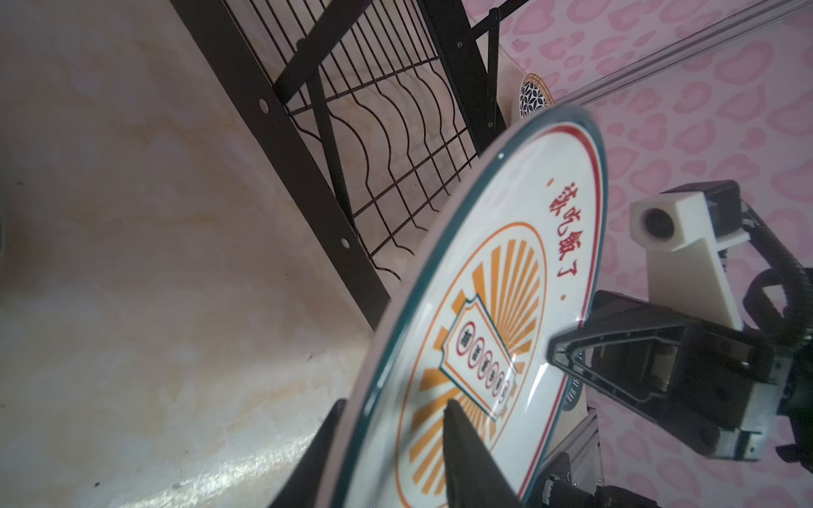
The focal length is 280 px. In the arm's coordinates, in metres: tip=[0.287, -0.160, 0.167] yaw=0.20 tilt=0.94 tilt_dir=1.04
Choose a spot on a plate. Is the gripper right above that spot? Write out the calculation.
Plate: pixel (498, 286)
Going straight down, the gripper lands at: (396, 414)
Error right in the picture ≈ 0.042 m
Error up in the picture ≈ 0.040 m
Picture right, in the arm's axes = (cos(yaw), sin(yaw)) = (cos(0.20), sin(0.20)) = (0.980, 0.199)
Picture up, in the arm's axes = (-sin(yaw), cos(yaw)) = (-0.199, 0.980)
Move = error right · picture right + error up · picture up = 0.042 · (0.980, 0.199) + 0.040 · (-0.199, 0.980) = (0.033, 0.048) m
Goal = tip + move = (0.287, -0.160) + (0.033, 0.048) = (0.320, -0.112) m
Length of the move = √(0.033² + 0.048²) = 0.058 m
Lined up (within 0.02 m)? 0.058 ≥ 0.02, so no
